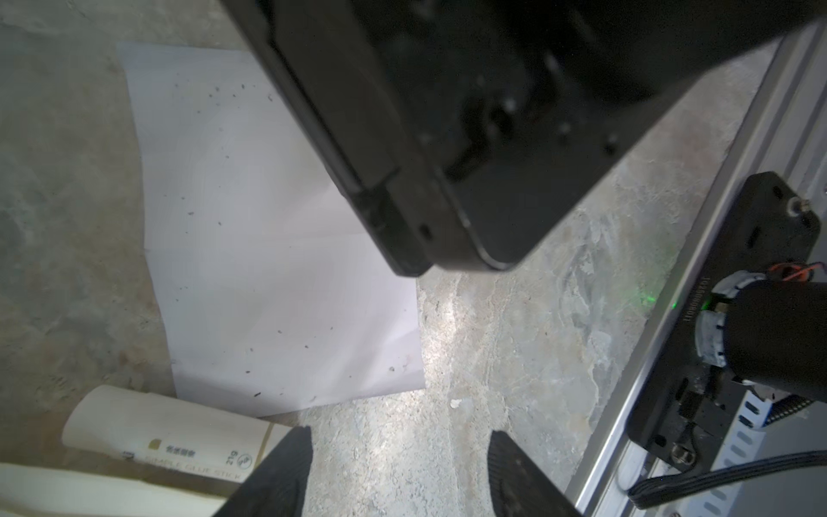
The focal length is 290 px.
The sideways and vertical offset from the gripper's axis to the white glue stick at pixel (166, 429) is 10.1 cm to the left and 2.6 cm down.
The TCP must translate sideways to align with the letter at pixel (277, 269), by 6.2 cm to the left.
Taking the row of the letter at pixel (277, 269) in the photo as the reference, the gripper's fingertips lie below it.
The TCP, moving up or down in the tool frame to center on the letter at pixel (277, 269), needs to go 2.3 cm up.
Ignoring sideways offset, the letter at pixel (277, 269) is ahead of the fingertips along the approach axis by 7.5 cm.
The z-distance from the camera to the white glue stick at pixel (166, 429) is 12.7 cm.
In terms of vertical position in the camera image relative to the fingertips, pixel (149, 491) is further down.
